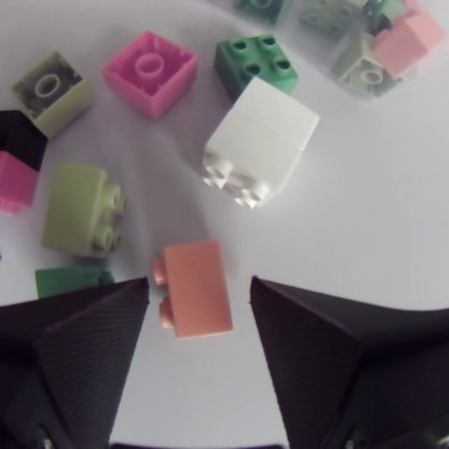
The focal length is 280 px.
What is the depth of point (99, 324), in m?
0.071
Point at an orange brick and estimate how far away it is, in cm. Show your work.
Pixel: (196, 306)
Endpoints: (185, 244), (198, 336)
Size in the image = sqrt((198 - 185)**2 + (336 - 244)**2) = 93 px
Actual size ~ 3.2 cm
Depth = focal length * actual size / size in the image = 280 * 3.2 / 93 = 9.6 cm
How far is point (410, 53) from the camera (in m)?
0.088
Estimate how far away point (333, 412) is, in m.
0.050
